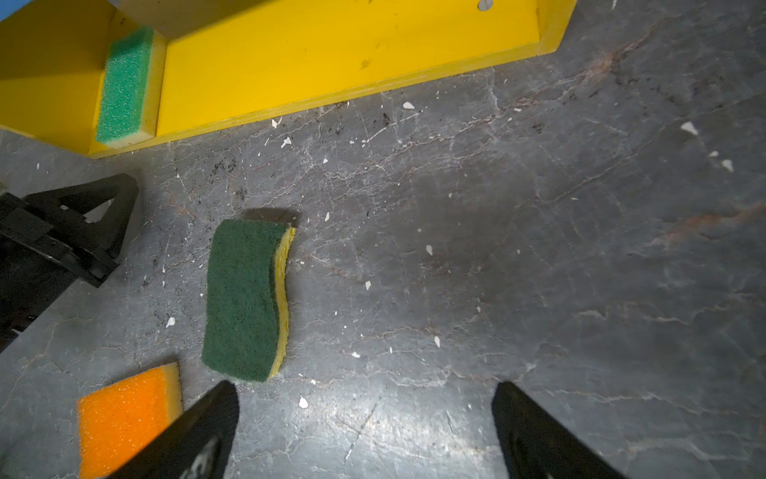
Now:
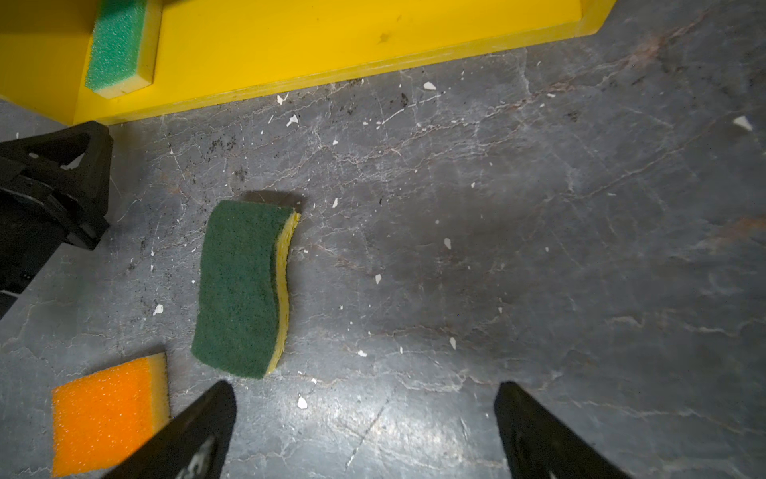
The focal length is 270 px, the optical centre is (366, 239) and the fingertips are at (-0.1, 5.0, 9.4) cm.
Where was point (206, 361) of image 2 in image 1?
[215, 367]
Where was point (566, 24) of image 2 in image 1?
[526, 45]
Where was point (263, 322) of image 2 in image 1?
[264, 329]
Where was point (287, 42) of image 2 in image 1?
[278, 72]
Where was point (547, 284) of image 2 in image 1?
[519, 283]
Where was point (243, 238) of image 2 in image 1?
[245, 254]
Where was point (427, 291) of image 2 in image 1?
[413, 294]
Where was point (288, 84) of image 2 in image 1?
[280, 109]
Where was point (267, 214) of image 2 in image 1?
[265, 230]
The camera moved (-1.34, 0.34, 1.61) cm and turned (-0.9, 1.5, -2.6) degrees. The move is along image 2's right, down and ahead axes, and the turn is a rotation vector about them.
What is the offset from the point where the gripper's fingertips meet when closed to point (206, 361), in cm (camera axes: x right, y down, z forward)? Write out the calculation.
Same point in image 1: (215, 367)
Lens distortion: small
With the camera's turn undone = (215, 367) rotated by (0.9, -1.5, 2.6) degrees = (201, 357)
Disparity in x = 201 − 206 = -5 px, too small to triangulate
Depth ≈ 18.9 cm
Right of the camera ≈ -11.2 cm
Down from the camera ≈ 8.0 cm
Offset = (right, down, depth) − fingertips = (-11.2, 8.0, 18.9) − (-0.1, 5.0, 9.4) = (-11.1, 3.0, 9.5) cm
Between the fingers? no
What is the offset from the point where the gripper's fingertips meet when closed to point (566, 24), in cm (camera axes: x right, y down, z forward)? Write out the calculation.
Same point in image 1: (526, 45)
Lens distortion: small
With the camera's turn undone = (526, 45) rotated by (0.9, -1.5, 2.6) degrees = (527, 49)
Disparity in x = 527 − 566 = -39 px
Pixels from centre = 527 − 366 = 161 px
Depth = (focal length × move right − pixels from centre × move ahead) / disparity = (270 × (-1.34) − 161 × 1.61) / (-39) = (-361.8 − 259.21) / (-39) = -621.01 / (-39) = 15.9 cm
Right of the camera ≈ 11.9 cm
Down from the camera ≈ -11.9 cm
Offset = (right, down, depth) − fingertips = (11.9, -11.9, 15.9) − (-0.1, 5.0, 9.4) = (12.0, -16.9, 6.5) cm
Between the fingers? no
